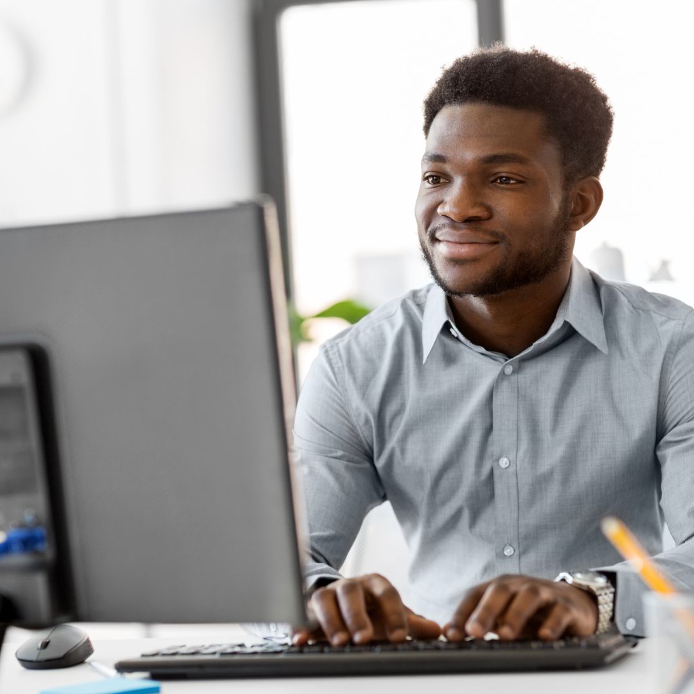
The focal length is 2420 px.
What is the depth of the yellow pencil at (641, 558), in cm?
166.1
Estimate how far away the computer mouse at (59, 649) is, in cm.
196.6
